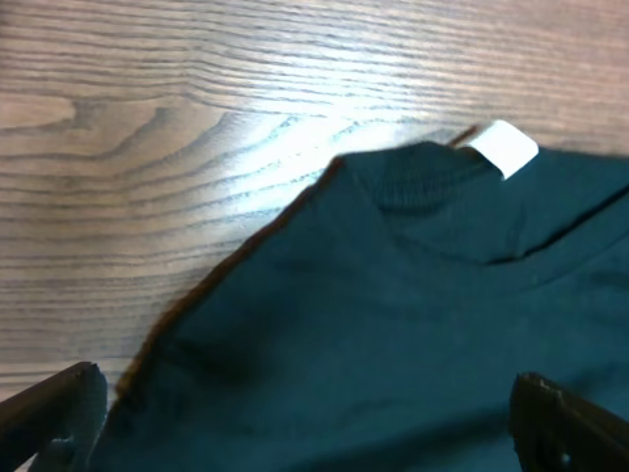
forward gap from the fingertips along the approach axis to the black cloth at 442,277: 0.129m
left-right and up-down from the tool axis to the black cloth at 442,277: 0.072m to the right; 0.050m down
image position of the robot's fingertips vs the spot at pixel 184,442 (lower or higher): higher
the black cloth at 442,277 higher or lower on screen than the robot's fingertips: higher
